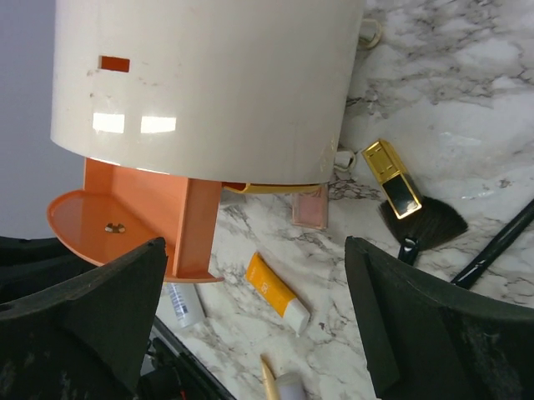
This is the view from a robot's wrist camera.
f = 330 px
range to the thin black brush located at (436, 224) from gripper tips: 8.1 inches
